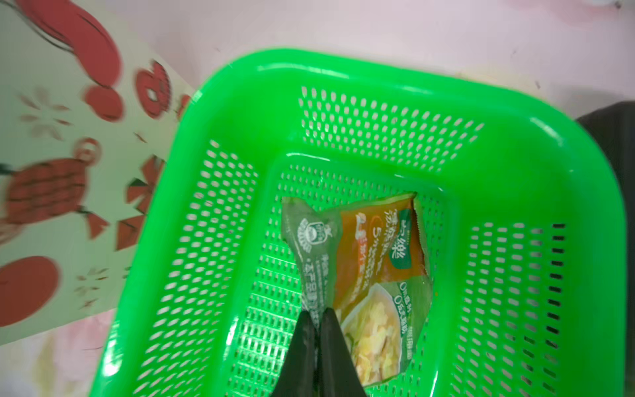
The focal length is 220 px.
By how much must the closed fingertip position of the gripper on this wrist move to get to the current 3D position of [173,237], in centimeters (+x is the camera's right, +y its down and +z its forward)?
(-9.1, -2.4, 4.7)

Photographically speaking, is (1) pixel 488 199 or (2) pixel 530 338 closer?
(2) pixel 530 338

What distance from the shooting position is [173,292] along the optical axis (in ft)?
0.499

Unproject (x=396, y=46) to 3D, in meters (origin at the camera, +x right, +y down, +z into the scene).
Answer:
(0.093, -0.157, 0.254)

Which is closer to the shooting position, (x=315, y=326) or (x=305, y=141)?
(x=315, y=326)

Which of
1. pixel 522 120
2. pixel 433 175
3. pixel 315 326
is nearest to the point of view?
pixel 315 326

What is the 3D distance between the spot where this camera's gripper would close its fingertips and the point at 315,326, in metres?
0.013

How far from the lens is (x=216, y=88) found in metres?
0.149

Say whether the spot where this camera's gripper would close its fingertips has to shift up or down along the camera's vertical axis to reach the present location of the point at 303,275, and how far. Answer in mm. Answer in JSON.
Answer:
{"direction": "up", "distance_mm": 20}

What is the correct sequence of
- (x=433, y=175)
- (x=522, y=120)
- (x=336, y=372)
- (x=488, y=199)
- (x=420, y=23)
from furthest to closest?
(x=420, y=23)
(x=433, y=175)
(x=488, y=199)
(x=522, y=120)
(x=336, y=372)

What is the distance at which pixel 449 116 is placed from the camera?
5.92 inches

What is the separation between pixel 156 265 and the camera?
0.137 m

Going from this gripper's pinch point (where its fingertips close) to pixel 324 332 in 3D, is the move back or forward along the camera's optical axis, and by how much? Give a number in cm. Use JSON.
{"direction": "back", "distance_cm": 2.0}

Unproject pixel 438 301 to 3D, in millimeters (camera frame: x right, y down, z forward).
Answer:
(114, 92, 203)

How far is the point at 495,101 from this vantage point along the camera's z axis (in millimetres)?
138

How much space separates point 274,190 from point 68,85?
153 mm

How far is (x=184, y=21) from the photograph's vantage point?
27.6cm

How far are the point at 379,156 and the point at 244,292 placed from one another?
0.179 meters

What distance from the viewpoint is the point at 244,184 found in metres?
0.206

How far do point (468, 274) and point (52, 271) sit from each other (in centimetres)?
30.2

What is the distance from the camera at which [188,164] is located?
5.72 inches

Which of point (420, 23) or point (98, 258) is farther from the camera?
point (420, 23)

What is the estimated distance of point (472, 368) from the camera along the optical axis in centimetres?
17.3

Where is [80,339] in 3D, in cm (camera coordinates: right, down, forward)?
(-23.8, 13.8, 22.6)

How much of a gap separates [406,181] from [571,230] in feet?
0.375

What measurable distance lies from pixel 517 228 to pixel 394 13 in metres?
0.248

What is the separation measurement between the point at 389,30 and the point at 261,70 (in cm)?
19.1
